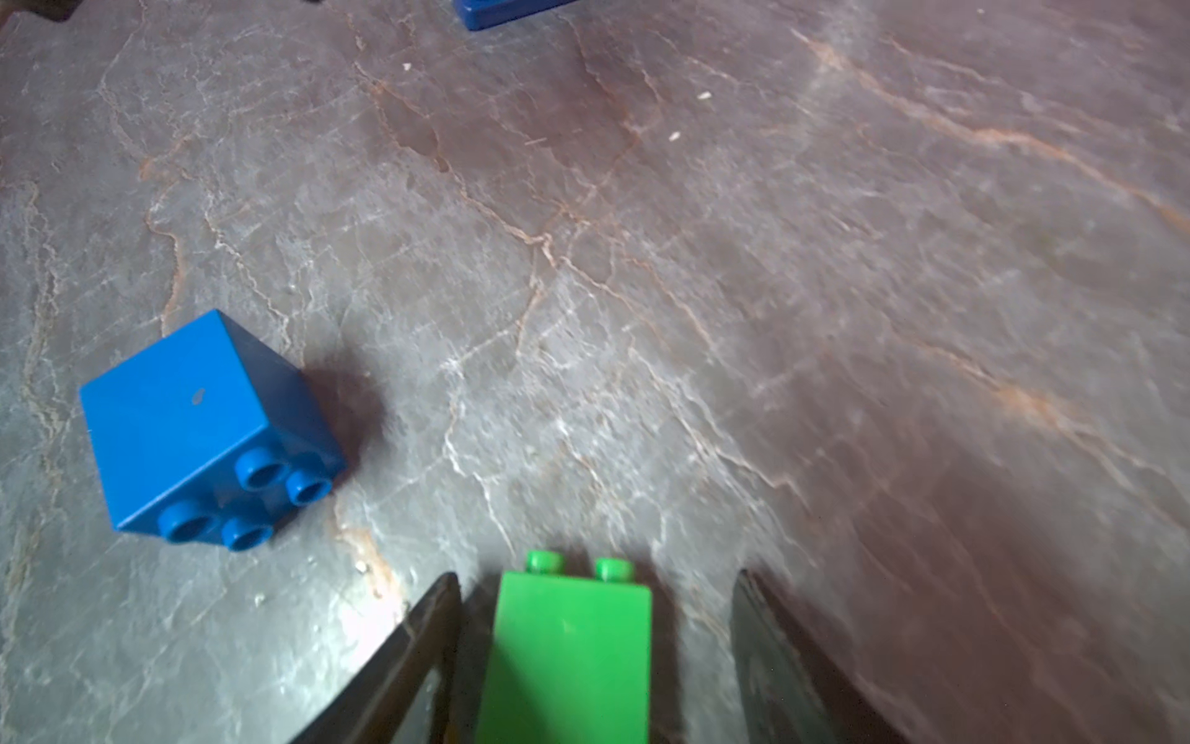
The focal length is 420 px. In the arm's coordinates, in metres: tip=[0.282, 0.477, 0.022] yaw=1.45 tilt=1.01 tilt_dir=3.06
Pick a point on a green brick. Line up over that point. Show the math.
Green brick: at (571, 658)
Going straight down, the gripper lands at: (583, 600)
Offset right in the image: about -0.002 m
Offset up in the image: about -0.009 m
Image right, in the arm's axes = (cos(yaw), sin(yaw)) = (cos(1.45), sin(1.45)) = (0.121, 0.993)
Image up, in the arm's axes = (-sin(yaw), cos(yaw)) = (-0.993, 0.121)
Move = offset right * image right + offset up * image up = -0.002 * (0.121, 0.993) + (-0.009) * (-0.993, 0.121) = (0.009, -0.003) m
Goal = tip + move = (0.282, 0.477) + (0.009, -0.003) = (0.291, 0.474) m
Distance to move = sqrt(0.009^2 + (-0.003)^2) = 0.009 m
Already lined up (within 0.02 m)? 0.009 < 0.02, so yes
